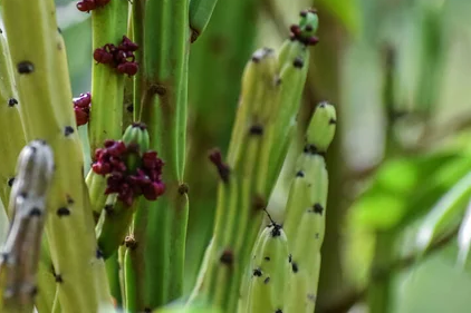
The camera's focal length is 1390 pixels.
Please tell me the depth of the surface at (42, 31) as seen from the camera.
55.4 cm.
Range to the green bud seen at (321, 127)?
65.2 cm.
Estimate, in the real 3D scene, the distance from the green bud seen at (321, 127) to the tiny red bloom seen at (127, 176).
12.1 cm.
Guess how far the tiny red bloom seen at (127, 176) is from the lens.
57.5 cm.
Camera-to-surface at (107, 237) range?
58.1 cm.
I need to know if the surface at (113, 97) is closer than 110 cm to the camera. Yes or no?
Yes.
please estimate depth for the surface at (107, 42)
61.1 cm.
